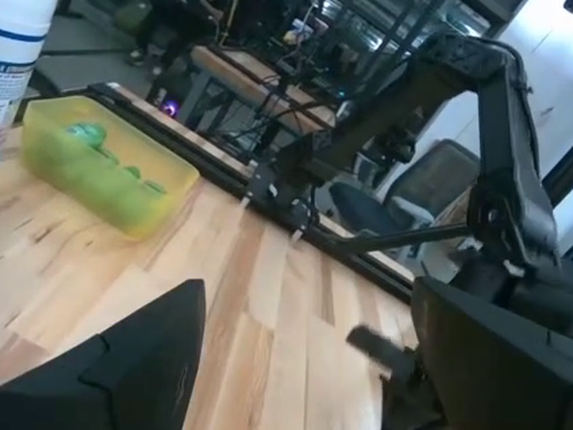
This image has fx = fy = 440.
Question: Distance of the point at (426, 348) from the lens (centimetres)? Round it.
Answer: About 10 cm.

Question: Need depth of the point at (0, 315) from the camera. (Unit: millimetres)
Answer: I'd say 314 mm.

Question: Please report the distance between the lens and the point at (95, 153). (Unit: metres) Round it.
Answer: 0.46 m.

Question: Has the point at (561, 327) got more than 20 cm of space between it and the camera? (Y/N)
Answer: Y

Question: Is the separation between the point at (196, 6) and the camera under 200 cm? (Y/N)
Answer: N

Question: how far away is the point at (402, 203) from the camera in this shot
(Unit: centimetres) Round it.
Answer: Close to 252 cm.

